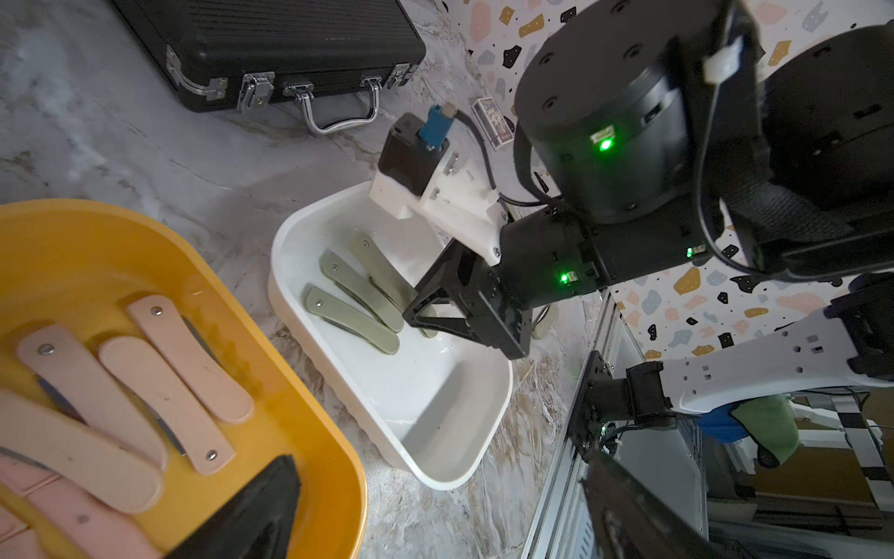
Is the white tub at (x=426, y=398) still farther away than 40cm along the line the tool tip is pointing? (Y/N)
N
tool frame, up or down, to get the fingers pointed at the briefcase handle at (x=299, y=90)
up
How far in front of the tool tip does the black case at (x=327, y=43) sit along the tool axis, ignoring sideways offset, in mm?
301mm
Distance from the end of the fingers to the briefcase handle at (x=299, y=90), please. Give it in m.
0.339m
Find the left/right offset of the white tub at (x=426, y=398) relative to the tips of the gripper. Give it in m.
left 0.016m
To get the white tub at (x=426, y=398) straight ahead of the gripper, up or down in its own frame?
down
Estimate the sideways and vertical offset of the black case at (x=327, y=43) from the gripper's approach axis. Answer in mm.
left 108mm, then up 149mm
